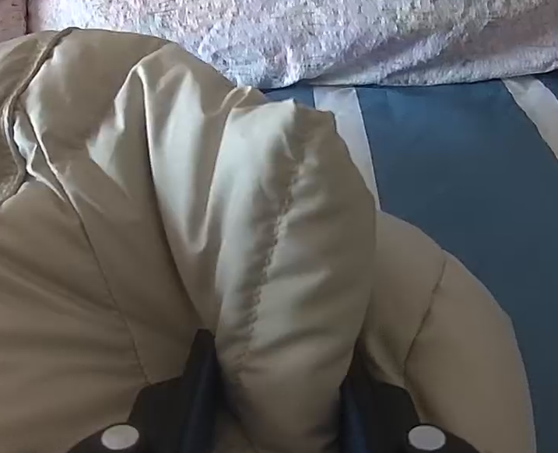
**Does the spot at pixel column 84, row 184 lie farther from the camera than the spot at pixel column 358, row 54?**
no

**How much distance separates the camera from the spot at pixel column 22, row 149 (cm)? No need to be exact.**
13 cm

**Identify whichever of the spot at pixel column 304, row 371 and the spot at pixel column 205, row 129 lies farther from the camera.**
the spot at pixel column 205, row 129

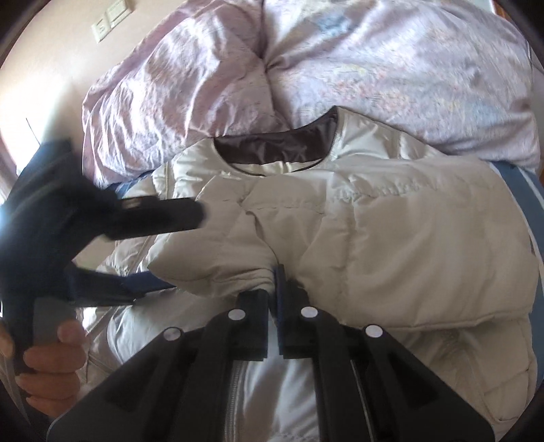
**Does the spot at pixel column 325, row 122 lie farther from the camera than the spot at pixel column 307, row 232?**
yes

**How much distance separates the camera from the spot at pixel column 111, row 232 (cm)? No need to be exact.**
7 cm

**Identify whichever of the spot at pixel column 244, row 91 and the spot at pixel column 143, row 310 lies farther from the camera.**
the spot at pixel column 244, row 91

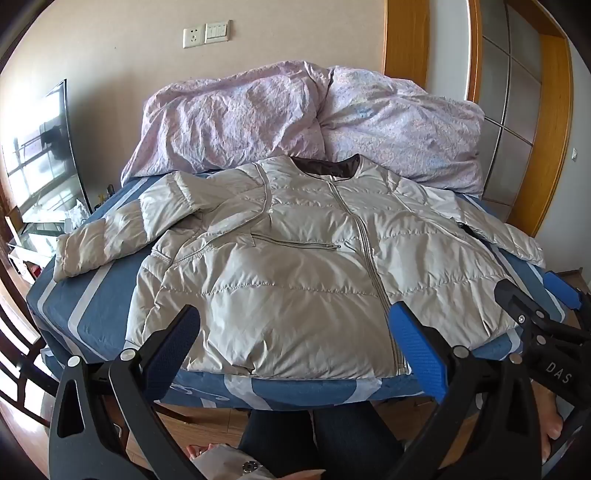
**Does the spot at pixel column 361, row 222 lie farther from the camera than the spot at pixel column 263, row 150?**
no

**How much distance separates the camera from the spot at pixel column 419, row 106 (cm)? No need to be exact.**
50 cm

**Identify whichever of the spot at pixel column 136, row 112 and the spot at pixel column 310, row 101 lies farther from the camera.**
the spot at pixel column 136, row 112

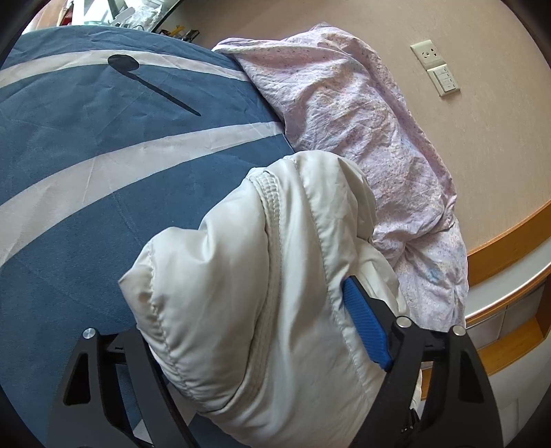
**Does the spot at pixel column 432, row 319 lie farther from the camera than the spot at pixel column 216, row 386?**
yes

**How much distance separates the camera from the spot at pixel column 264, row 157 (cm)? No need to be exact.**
28 cm

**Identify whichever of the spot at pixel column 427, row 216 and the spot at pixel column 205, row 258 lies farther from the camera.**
the spot at pixel column 427, row 216

